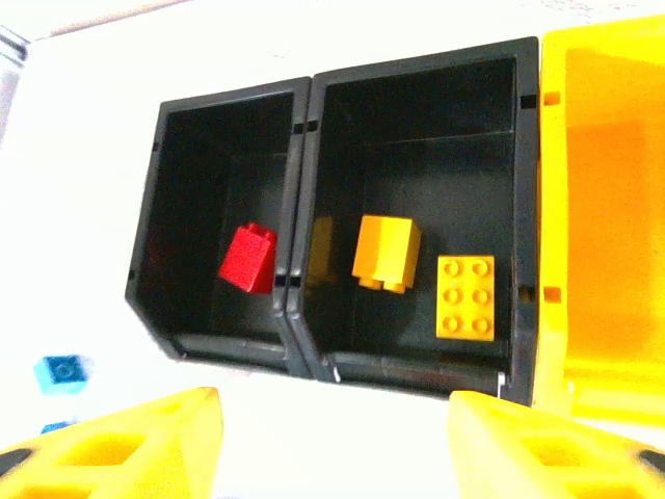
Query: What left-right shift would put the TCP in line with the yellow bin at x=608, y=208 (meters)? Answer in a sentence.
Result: The sideways correction needed to align the end effector with the yellow bin at x=608, y=208 is 0.156 meters right.
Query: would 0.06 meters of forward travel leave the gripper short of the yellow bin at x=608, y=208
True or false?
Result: True
